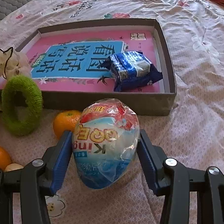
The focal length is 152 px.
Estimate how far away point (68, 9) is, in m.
0.468
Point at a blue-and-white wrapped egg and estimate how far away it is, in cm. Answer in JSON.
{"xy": [106, 144], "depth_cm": 9.2}
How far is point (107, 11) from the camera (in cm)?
43.0
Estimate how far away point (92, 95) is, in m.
0.163
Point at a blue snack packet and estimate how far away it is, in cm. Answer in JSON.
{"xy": [131, 70], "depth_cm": 18.0}
